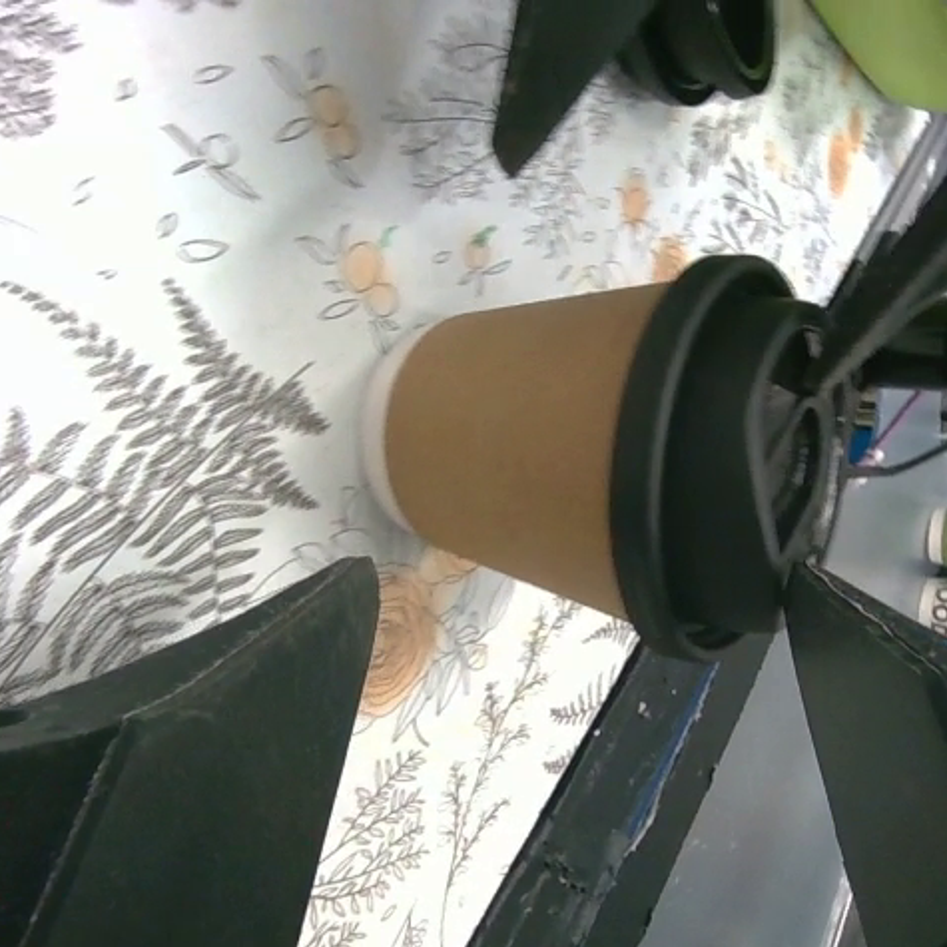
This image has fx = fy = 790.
how much further does the gripper need to advance to be level with the black lid located at [730, 457] 8 mm or so.
Could you work out how far sideways the hand needs to shift to line up with the black lid located at [730, 457]? 26 mm to the right, more or less.
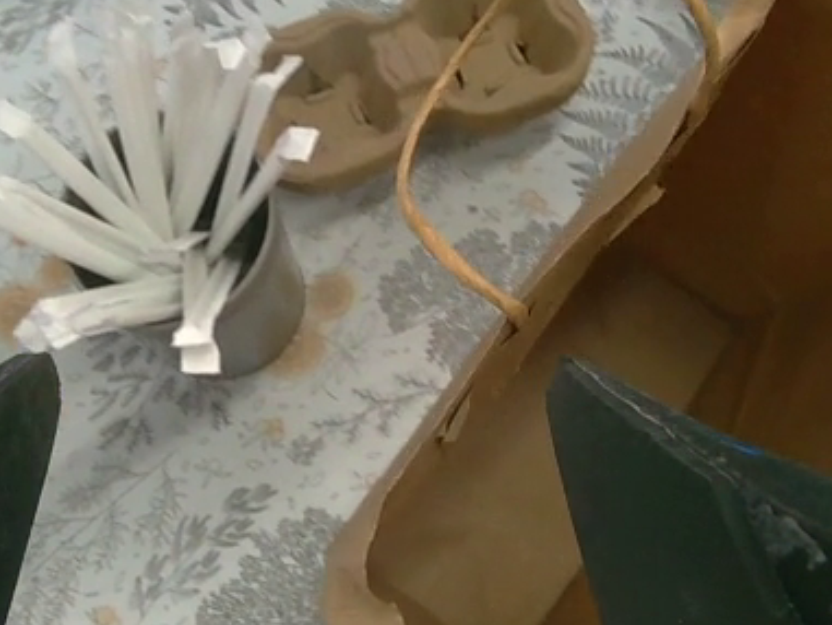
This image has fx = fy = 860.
how much further does the gripper need to advance to be level with the paper bag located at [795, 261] 186 mm or so.
Could you work out how far sideways the hand needs to shift to line up with the paper bag? 234 mm to the right, more or less.
